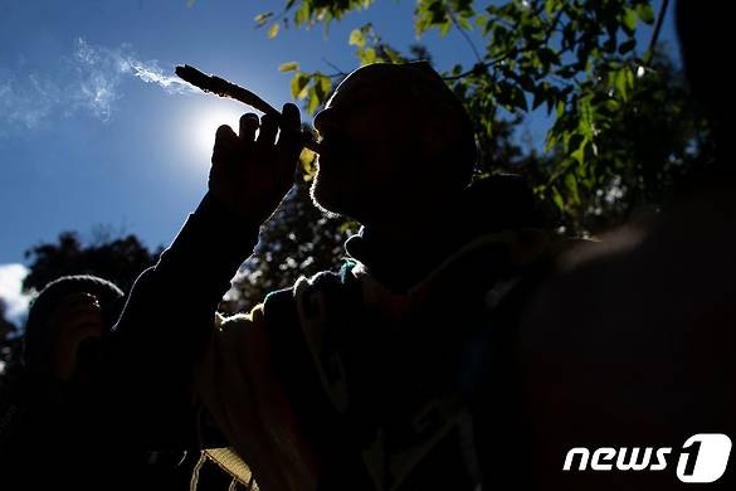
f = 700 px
Prompt: Which one is less deep in the scene, the beanie hat @ (62, 291) or pixel (712, 265)?
Response: pixel (712, 265)

Prompt: Is it the case that pixel (190, 322) is closer to the camera than pixel (604, 96)?
Response: yes

Prompt: Please report the distance between the lens and pixel (331, 329). [millimeters] Number only.
Response: 811

Prompt: Say how far pixel (190, 322) is from the beanie hat @ (62, 291). [millimeters] Number only.
Response: 799

